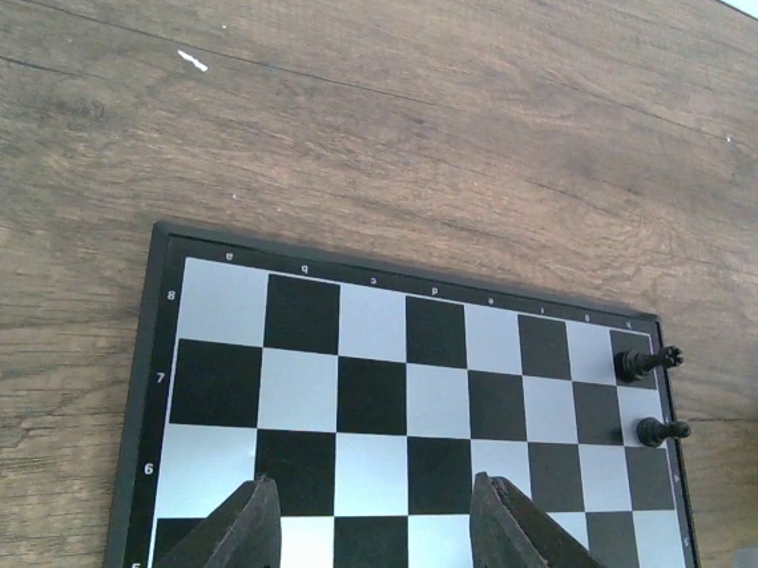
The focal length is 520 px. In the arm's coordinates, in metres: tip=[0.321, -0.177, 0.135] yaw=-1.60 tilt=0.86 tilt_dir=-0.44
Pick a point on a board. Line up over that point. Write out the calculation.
Board: pixel (361, 382)
Spot straight below the gripper: (245, 505)
Offset right in the picture: about 0.042 m
Offset up in the picture: about 0.048 m
Picture right, in the arm's axes = (cos(yaw), sin(yaw)) = (cos(-1.60), sin(-1.60)) = (-0.029, -1.000)
Picture up, in the arm's axes = (-sin(yaw), cos(yaw)) = (1.000, -0.029)
Move = offset right * picture right + offset up * picture up = 0.042 * (-0.029, -1.000) + 0.048 * (1.000, -0.029) = (0.047, -0.043) m
Goal = tip + move = (0.321, -0.177) + (0.047, -0.043) = (0.368, -0.220) m
Distance to move = sqrt(0.047^2 + (-0.043)^2) = 0.064 m
Lined up already (within 0.02 m)? 0.064 >= 0.02, so no
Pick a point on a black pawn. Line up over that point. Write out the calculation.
Black pawn: pixel (653, 431)
Spot straight below the gripper: (245, 505)
Offset right in the picture: about 0.203 m
Offset up in the picture: about 0.033 m
Picture right, in the arm's axes = (cos(yaw), sin(yaw)) = (cos(-1.60), sin(-1.60)) = (-0.029, -1.000)
Picture up, in the arm's axes = (-sin(yaw), cos(yaw)) = (1.000, -0.029)
Move = offset right * picture right + offset up * picture up = 0.203 * (-0.029, -1.000) + 0.033 * (1.000, -0.029) = (0.027, -0.204) m
Goal = tip + move = (0.321, -0.177) + (0.027, -0.204) = (0.348, -0.381) m
Distance to move = sqrt(0.027^2 + (-0.204)^2) = 0.206 m
Lined up already (within 0.02 m)? 0.206 >= 0.02, so no
